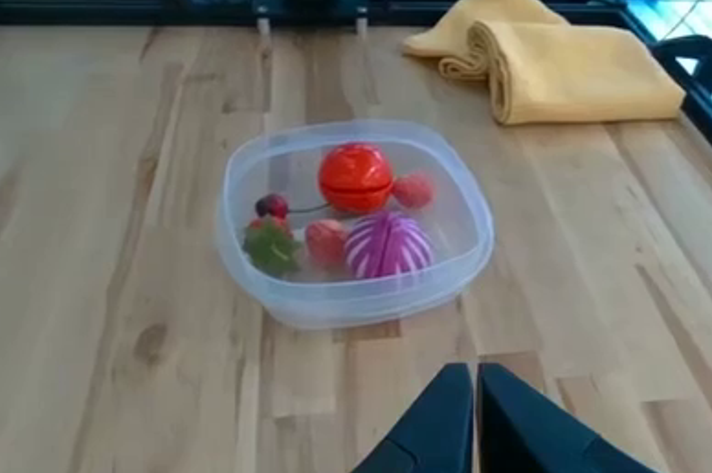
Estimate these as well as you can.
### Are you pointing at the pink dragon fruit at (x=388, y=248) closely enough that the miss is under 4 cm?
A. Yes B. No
B

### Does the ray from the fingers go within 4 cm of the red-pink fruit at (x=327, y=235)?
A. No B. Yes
A

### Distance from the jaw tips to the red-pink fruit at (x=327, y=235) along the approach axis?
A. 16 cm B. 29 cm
B

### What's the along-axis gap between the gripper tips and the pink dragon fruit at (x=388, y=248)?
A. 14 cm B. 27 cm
B

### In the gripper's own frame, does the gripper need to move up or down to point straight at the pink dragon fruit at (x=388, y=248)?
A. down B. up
A

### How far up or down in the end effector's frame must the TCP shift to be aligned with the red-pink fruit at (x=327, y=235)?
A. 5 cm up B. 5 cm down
B

